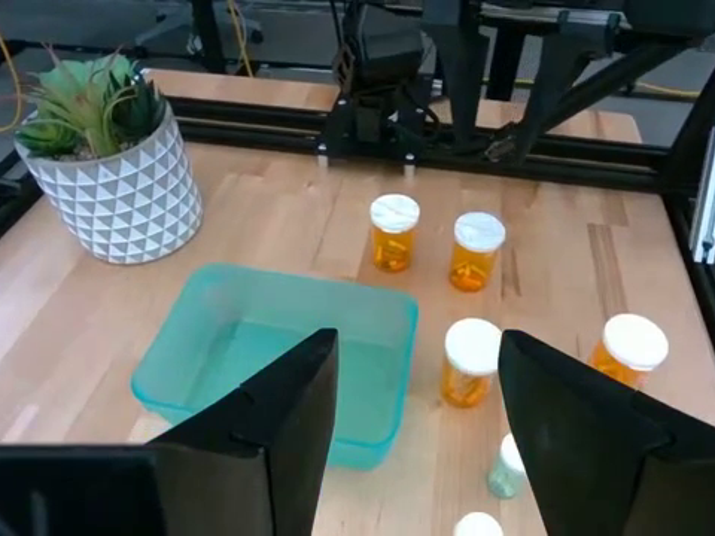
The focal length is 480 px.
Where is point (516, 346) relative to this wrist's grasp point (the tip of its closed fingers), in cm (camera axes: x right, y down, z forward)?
(1.8, -0.5, -1.4)

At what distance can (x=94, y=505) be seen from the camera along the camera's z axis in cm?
3.6

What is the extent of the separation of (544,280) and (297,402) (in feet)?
1.473

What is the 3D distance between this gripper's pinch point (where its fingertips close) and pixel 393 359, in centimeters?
31.4

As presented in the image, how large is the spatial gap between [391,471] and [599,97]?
0.420 metres

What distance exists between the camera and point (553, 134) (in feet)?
1.983

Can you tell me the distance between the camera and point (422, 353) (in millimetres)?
423

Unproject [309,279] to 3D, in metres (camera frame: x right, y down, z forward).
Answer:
(-0.039, 0.009, 0.392)

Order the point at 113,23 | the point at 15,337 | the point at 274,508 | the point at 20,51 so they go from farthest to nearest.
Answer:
1. the point at 113,23
2. the point at 20,51
3. the point at 15,337
4. the point at 274,508

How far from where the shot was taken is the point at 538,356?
0.089m

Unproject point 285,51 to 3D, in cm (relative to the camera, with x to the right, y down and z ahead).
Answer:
(-38.2, -115.3, 258.6)

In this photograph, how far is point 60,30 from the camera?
9.720 ft

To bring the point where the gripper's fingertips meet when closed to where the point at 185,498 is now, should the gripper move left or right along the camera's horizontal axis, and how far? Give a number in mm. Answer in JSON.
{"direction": "left", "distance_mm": 29}

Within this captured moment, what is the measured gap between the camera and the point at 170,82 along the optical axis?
2.426ft

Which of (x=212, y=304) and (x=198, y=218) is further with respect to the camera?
(x=198, y=218)

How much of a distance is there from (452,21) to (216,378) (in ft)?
1.055

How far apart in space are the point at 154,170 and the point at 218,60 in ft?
6.397

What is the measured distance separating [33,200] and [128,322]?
0.233 meters

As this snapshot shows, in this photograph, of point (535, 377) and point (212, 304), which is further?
point (212, 304)

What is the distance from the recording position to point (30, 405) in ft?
1.299

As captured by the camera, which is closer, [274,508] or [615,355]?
[274,508]

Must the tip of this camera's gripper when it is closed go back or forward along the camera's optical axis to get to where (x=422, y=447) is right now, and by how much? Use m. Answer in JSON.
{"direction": "forward", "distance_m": 0.258}

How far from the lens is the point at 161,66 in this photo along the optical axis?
2606mm

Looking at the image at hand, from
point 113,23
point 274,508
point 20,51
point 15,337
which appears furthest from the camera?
point 113,23

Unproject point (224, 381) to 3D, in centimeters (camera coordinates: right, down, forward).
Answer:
(-11.2, 9.6, 40.7)

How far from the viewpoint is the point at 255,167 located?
23.91 inches

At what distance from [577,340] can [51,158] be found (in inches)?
19.14
